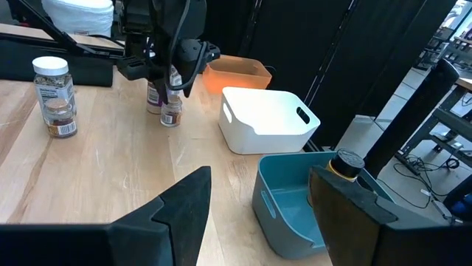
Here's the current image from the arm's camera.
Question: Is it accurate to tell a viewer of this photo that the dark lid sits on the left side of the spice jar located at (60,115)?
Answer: No

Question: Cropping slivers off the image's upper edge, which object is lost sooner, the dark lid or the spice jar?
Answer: The spice jar

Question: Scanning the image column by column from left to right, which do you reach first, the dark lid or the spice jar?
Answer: The spice jar

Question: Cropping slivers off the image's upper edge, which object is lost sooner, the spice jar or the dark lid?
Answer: The spice jar

